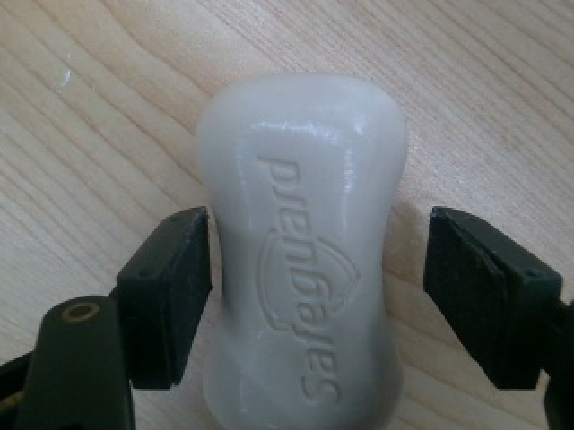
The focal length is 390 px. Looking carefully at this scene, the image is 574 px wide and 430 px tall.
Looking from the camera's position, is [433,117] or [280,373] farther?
[433,117]

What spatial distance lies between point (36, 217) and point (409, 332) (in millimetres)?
118

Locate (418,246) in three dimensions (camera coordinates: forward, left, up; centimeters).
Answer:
(11.3, -3.8, -0.9)

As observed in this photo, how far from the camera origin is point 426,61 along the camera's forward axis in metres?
0.108

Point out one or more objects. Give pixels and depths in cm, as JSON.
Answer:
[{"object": "wooden table", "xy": [537, 108], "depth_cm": 10.7}]

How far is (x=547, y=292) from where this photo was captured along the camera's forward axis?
6.4 centimetres

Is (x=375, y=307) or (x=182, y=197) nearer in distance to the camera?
(x=375, y=307)

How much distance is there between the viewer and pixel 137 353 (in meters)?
0.066

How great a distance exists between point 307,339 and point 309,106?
0.144 ft

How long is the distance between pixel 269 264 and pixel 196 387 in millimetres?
69

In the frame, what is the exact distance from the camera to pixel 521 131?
10.8 cm

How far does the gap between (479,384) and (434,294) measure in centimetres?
4.5

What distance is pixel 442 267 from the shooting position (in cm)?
8.7

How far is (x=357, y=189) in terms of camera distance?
7.3 cm

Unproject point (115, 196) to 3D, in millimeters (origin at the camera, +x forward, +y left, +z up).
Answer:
(117, 51, 6)

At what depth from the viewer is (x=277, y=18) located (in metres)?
0.109

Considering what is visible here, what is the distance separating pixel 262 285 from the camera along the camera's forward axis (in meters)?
0.075
